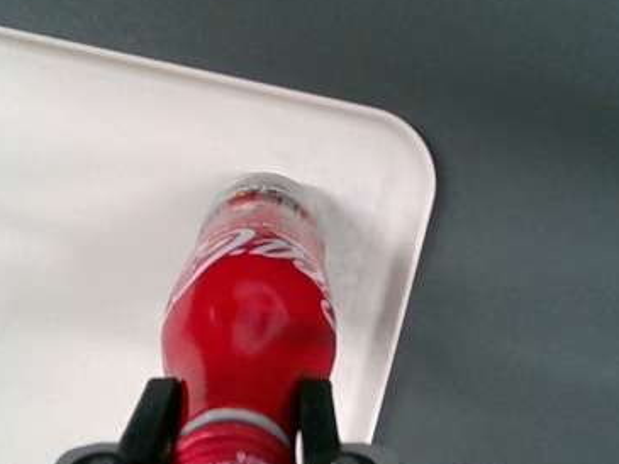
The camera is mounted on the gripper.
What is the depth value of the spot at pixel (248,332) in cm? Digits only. 15.9
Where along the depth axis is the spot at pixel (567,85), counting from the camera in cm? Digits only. 30.2
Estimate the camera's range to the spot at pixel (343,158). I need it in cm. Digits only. 31.1
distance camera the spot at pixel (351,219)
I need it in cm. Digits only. 31.5
